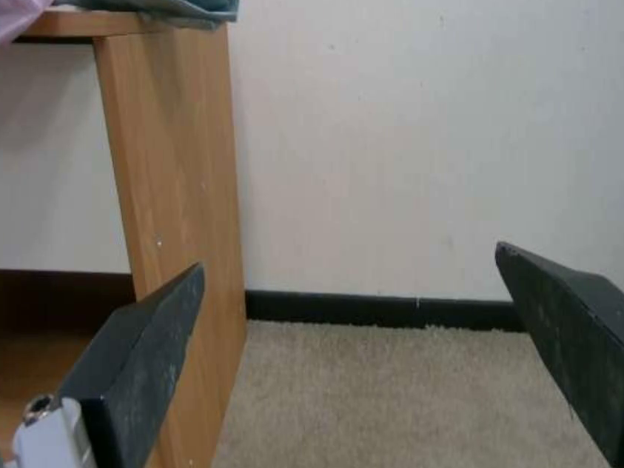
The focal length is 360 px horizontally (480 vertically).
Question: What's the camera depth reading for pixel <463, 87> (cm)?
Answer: 61.1

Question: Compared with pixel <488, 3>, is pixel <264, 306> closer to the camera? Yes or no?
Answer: no

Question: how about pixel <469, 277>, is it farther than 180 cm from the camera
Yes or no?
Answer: no

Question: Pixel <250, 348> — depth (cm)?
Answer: 70.5

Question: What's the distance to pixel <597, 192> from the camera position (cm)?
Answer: 66.0

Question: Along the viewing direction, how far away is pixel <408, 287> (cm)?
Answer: 75.5

